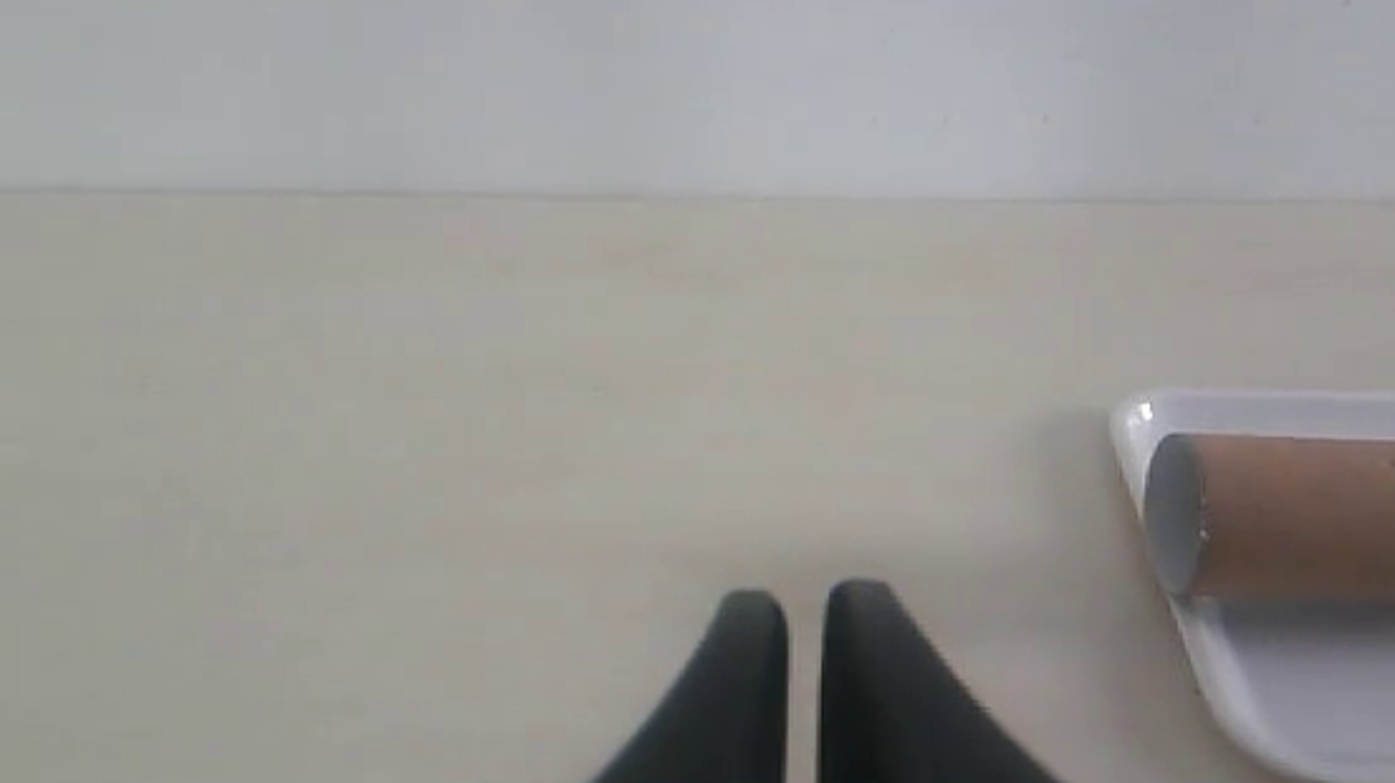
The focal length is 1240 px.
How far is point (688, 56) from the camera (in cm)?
63.8
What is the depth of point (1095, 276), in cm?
60.9
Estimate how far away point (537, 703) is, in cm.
36.7
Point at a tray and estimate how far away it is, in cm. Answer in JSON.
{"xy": [1368, 698], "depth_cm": 37.4}
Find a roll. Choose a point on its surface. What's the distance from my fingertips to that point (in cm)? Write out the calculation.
Where the fingertips would meet: pixel (821, 731), depth ≈ 12.0 cm
Roll: pixel (1254, 519), depth ≈ 37.5 cm
Ahead = object depth − fingertip depth = 37.5 − 12.0 = 25.5 cm
Right of the fingertips ≈ 13.4 cm
Down from the fingertips ≈ 0.4 cm
Straight-line distance = √(ahead² + right² + down²) = √(25.5² + 13.4² + 0.4²) = 28.8 cm
